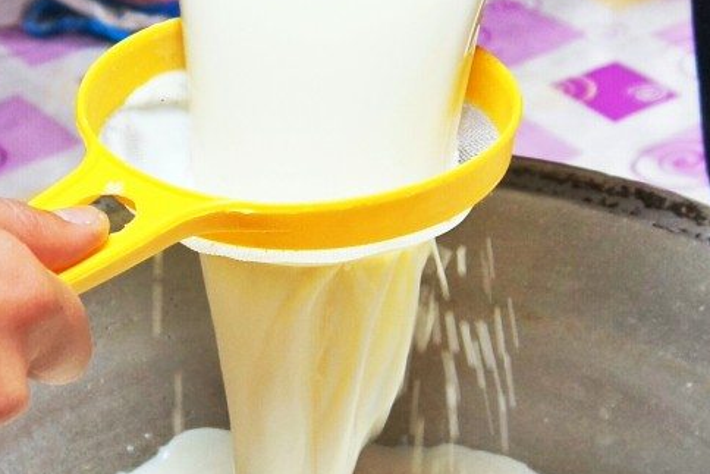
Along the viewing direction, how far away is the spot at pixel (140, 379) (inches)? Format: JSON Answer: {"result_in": 46.5}
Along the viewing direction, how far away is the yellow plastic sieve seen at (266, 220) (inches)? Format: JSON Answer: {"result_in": 35.1}
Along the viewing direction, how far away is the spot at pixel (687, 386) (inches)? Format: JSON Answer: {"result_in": 44.9}
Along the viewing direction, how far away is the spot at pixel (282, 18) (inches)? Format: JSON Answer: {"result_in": 38.1}
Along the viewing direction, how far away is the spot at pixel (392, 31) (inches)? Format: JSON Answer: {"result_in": 37.9}
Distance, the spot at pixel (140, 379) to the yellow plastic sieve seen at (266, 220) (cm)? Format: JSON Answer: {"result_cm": 31.0}
